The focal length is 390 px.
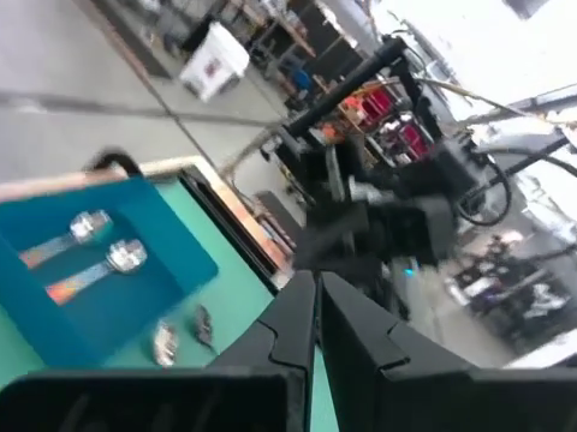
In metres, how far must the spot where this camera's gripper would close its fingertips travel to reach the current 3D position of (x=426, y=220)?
0.247

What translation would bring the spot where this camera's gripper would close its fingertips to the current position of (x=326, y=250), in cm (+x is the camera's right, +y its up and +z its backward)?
(2.2, -0.8, -20.5)

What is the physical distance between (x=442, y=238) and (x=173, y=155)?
2.580 meters

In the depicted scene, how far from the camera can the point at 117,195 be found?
0.541 metres

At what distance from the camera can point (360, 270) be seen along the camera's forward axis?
337mm

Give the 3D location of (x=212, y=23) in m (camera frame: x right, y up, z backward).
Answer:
(-0.806, 2.036, -4.096)

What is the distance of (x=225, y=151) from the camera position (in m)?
3.448

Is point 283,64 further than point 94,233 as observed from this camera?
Yes

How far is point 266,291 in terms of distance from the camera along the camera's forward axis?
0.750 meters

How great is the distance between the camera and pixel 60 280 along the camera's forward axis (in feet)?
1.405

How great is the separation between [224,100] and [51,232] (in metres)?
4.135

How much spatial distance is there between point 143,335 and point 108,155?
12.10 inches

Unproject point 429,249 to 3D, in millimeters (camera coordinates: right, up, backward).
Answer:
(119, -28, -331)

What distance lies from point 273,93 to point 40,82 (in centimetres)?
428.3

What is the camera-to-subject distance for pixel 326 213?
342 mm

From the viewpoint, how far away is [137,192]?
57.1 centimetres

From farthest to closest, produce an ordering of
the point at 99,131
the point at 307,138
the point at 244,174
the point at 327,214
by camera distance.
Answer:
the point at 244,174
the point at 99,131
the point at 307,138
the point at 327,214

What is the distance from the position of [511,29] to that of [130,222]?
14.156ft

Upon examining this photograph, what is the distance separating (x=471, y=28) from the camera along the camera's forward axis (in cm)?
399.5

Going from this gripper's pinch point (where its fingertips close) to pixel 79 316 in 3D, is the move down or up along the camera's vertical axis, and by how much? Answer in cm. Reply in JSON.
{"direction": "down", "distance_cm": 9.0}

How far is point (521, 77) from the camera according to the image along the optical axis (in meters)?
3.697

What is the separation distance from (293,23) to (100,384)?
598.3cm

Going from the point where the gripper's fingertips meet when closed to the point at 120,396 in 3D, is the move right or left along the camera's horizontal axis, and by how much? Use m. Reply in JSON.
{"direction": "left", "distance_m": 0.023}

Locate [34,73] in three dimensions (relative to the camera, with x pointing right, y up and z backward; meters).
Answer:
(-1.375, 0.770, -2.068)

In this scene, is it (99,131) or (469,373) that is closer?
(469,373)

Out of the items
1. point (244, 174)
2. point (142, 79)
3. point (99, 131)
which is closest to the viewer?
point (99, 131)

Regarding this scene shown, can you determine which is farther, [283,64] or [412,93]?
[283,64]
